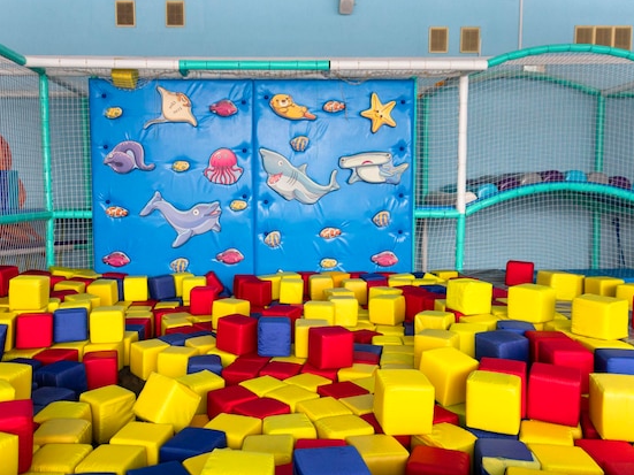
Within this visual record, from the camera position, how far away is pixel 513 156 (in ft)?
20.7

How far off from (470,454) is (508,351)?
0.69 metres

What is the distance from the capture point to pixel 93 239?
186 inches

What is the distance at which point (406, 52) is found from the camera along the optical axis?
6.15 m

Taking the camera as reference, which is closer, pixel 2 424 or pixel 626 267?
pixel 2 424

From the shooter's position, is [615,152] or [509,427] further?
[615,152]

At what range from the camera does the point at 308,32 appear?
6.11 metres

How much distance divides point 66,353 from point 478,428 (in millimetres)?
1930

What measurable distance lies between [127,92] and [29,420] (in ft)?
11.7

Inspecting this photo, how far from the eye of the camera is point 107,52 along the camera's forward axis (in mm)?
6010

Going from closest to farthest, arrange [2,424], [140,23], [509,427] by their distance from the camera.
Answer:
1. [2,424]
2. [509,427]
3. [140,23]

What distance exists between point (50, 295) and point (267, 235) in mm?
1863

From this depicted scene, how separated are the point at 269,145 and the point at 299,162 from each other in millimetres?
293

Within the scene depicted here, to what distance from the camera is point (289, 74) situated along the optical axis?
4.60 metres

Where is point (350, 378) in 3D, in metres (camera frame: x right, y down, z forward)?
(0.15, 0.63, 2.51)

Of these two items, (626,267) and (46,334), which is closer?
(46,334)

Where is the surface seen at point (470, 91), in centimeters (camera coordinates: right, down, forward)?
(167, -159, 612)

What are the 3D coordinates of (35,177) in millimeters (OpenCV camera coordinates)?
(-2449, -520, 4795)

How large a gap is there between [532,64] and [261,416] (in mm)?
3885

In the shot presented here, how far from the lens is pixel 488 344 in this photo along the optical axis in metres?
2.48

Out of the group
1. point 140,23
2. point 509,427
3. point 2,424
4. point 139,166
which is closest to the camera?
point 2,424

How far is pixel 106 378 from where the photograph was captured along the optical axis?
8.68 ft

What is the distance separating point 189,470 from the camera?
1614mm
